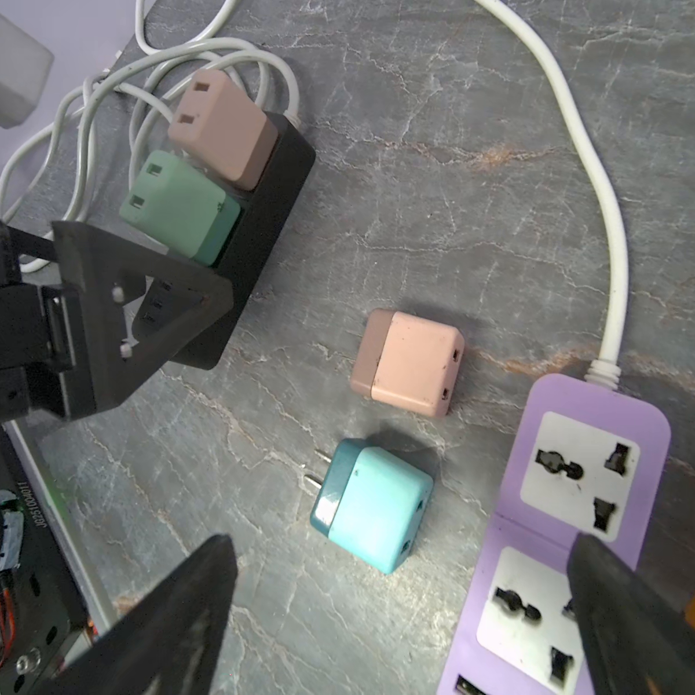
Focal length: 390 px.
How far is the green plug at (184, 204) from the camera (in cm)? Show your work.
Real span ≈ 4.0 cm
Opposite edges: (162, 243), (202, 173)
Apparent span = sqrt((202 - 162)^2 + (243 - 173)^2) = 81 px
Depth = focal length * real span / apparent span = 390 * 4.0 / 81 = 19.3 cm
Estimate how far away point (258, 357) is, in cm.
24.7
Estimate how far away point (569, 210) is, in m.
0.198
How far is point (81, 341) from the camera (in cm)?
14.8
